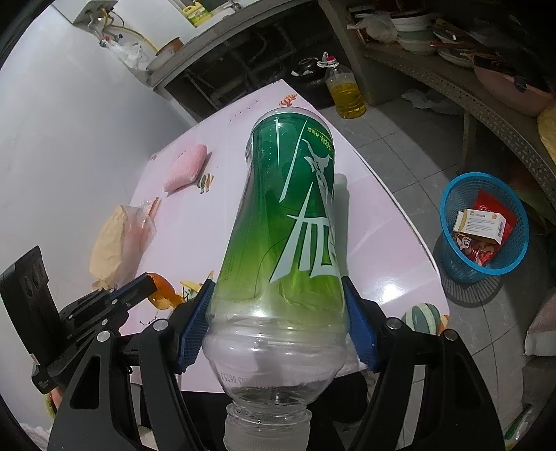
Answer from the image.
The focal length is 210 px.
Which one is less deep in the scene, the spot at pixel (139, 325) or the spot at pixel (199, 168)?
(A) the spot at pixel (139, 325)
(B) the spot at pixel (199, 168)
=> (A)
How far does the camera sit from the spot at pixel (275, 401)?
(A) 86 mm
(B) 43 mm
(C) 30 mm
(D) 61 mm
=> (D)
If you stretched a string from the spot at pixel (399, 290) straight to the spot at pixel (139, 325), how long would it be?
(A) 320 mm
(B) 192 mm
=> (A)
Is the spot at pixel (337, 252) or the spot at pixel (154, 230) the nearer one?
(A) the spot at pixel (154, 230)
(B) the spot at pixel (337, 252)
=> (B)
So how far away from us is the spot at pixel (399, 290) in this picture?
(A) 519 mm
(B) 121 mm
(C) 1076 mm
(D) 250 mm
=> (B)
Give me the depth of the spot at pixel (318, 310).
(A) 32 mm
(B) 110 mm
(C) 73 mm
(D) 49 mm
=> (C)
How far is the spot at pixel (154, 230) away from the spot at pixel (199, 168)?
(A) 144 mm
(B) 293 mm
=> (A)
